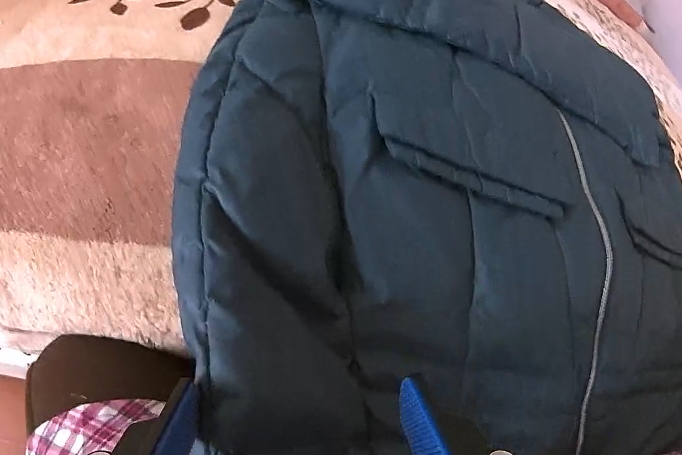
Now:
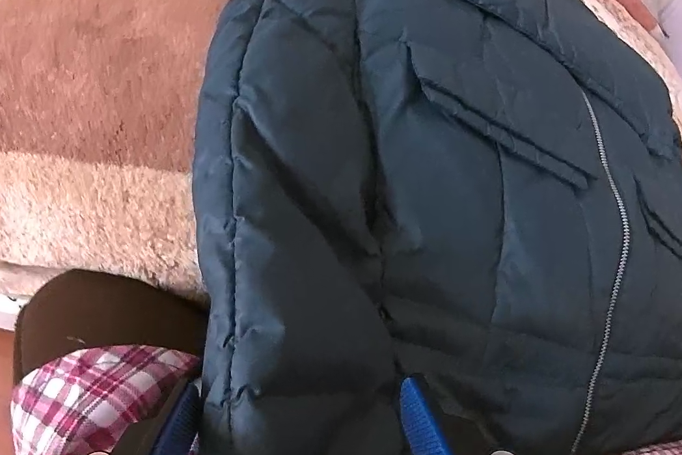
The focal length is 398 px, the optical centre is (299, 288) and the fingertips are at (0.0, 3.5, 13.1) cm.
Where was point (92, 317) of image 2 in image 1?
[95, 375]
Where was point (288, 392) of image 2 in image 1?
[261, 450]
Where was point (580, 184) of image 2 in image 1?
[555, 215]
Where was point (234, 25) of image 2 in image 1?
[203, 100]
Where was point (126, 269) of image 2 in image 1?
[124, 335]
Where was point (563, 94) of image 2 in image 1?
[537, 122]
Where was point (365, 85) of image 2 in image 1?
[331, 146]
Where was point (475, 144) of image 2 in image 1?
[442, 191]
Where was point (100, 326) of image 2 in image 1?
[103, 382]
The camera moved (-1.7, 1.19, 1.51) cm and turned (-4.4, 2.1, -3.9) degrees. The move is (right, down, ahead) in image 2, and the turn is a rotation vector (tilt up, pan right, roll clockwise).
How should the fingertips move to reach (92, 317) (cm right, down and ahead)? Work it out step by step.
Same point in image 1: (95, 375)
Lens distortion: too large to triangulate
Estimated depth: about 15.2 cm
Right of the camera: about -8.7 cm
Down from the camera: about 1.2 cm
From the fingertips = (right, down, depth) - fingertips = (-8.7, 1.2, 15.2) - (0.0, 3.5, 13.1) = (-8.7, -2.3, 2.1) cm
Would the fingertips close on that exact spot? no
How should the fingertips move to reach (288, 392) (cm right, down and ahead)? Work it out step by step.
Same point in image 1: (261, 450)
Lens distortion: small
With the camera's turn undone = (261, 450) rotated by (4.4, -2.1, 3.9) degrees = (238, 413)
Parallax in x = 238 - 288 = -50 px
Pixels from centre = 238 - 299 = -61 px
Depth = (focal length * move right - pixels from centre * move ahead) / parallax = (398 * (-1.7) - (-61) * 1.51) / (-50) = (-676.6 - (-92.11)) / (-50) = -584.49 / (-50) = 11.7 cm
Right of the camera = (x - centre x) * depth / focal length = (288 - 299) * 11.7 / 398 = -0.3 cm
Down from the camera = (y - centre y) * depth / focal length = (392 - 288) * 11.7 / 398 = 3.1 cm
From the fingertips = (right, down, depth) - fingertips = (-0.3, 3.1, 11.7) - (0.0, 3.5, 13.1) = (-0.3, -0.4, -1.4) cm
Would the fingertips close on that exact spot? yes
